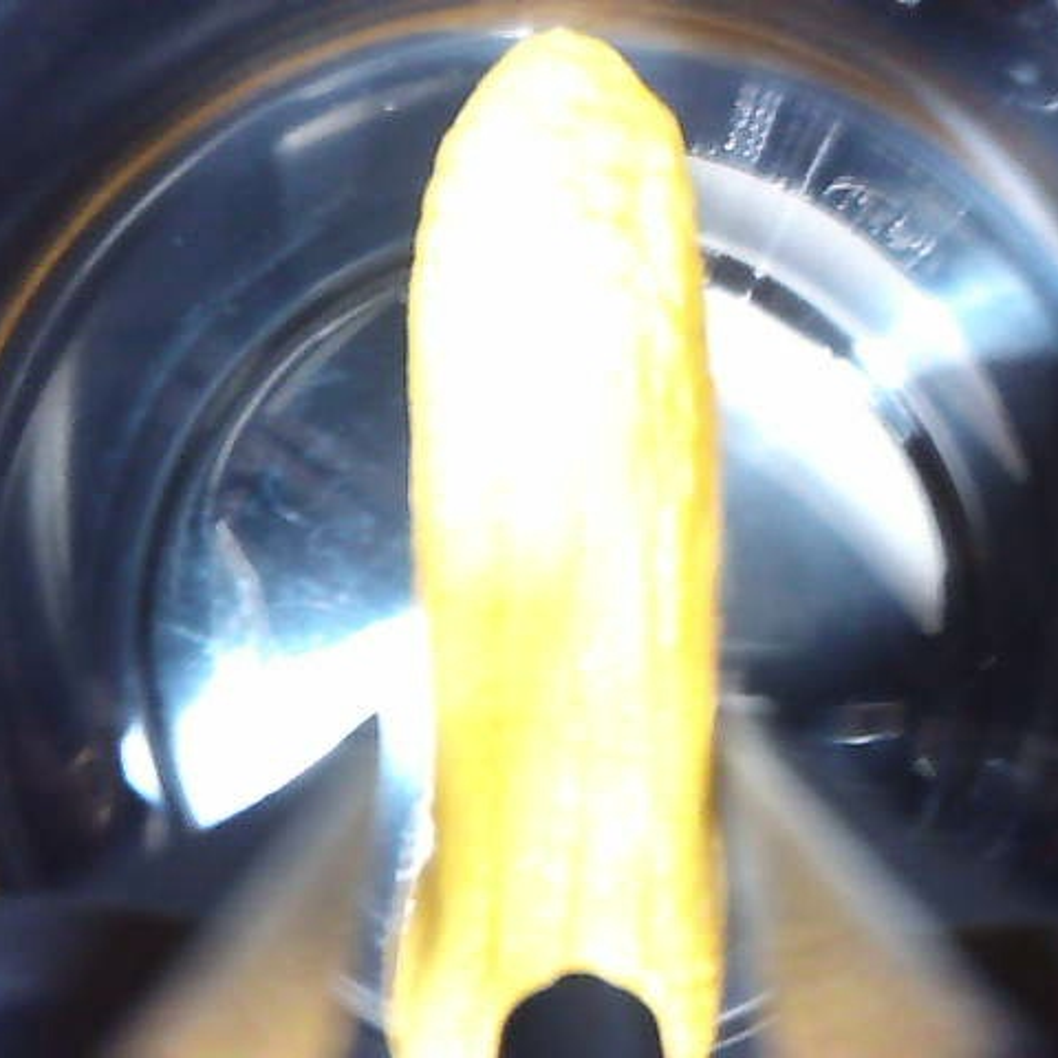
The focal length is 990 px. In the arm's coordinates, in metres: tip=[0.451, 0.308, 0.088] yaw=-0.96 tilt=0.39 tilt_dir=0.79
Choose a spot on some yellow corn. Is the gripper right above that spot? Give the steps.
Yellow corn: pixel (563, 508)
Where the gripper would land: (567, 717)
Gap right in the picture ≈ 0.001 m
Gap up in the picture ≈ 0.027 m
Picture right, in the arm's axes = (cos(yaw), sin(yaw)) = (cos(-0.96), sin(-0.96)) = (0.574, -0.819)
Picture up, in the arm's axes = (-sin(yaw), cos(yaw)) = (0.819, 0.574)
Move = gap right × picture right + gap up × picture up = 0.001 × (0.574, -0.819) + 0.027 × (0.819, 0.574) = (0.023, 0.015) m
New position = tip + move = (0.451, 0.308) + (0.023, 0.015) = (0.474, 0.323) m
Distance to move = √(0.023² + 0.015²) = 0.027 m
Lined up (within 0.02 m)? 0.027 ≥ 0.02, so no
